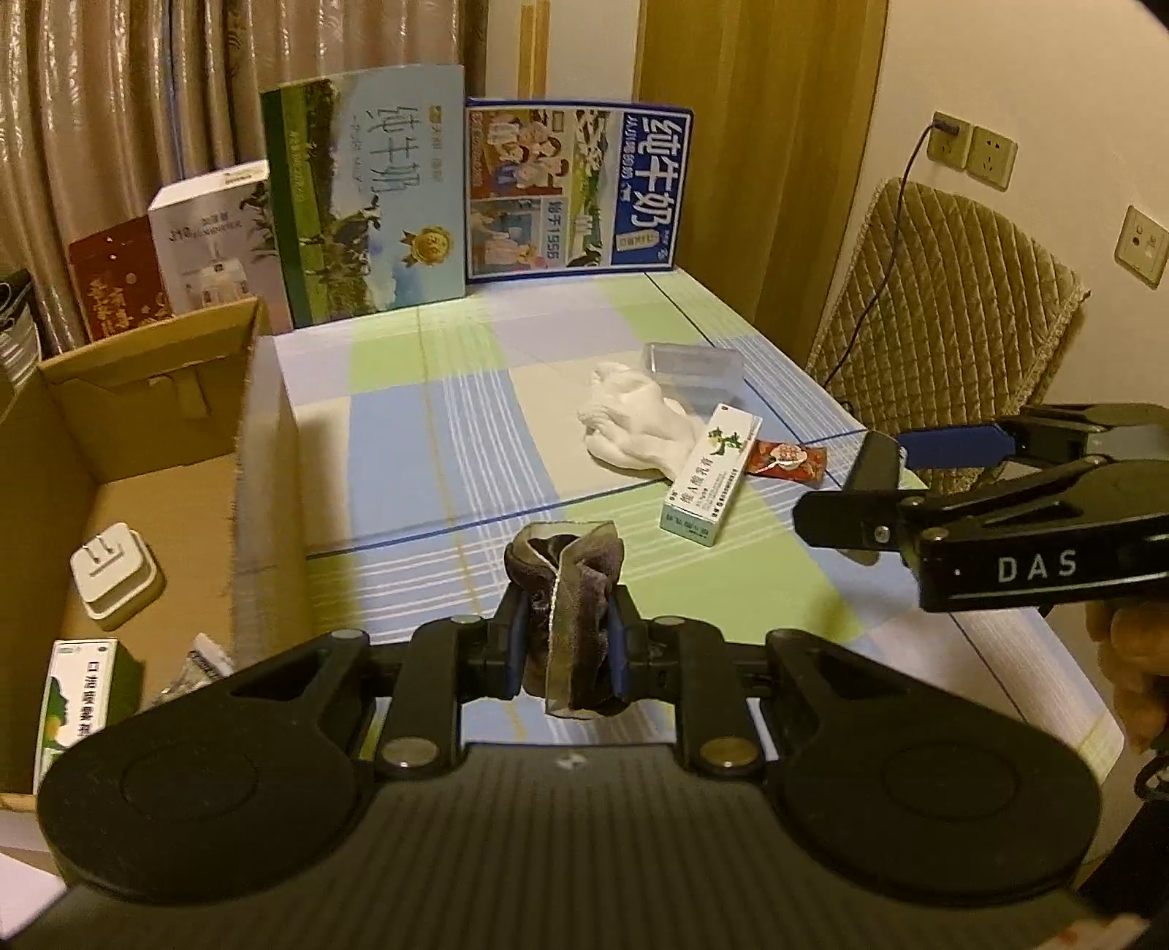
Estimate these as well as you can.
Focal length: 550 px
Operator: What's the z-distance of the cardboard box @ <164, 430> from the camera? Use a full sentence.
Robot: The distance from the camera to the cardboard box @ <164, 430> is 34.3 cm.
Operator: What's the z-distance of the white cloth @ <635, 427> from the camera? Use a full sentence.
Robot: The distance from the camera to the white cloth @ <635, 427> is 38.6 cm.
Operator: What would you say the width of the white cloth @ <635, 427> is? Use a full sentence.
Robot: A grasp on the white cloth @ <635, 427> requires a jaw opening of about 8.6 cm.
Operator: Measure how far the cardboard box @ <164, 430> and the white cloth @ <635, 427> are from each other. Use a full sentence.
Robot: The distance of the cardboard box @ <164, 430> from the white cloth @ <635, 427> is about 37.0 cm.
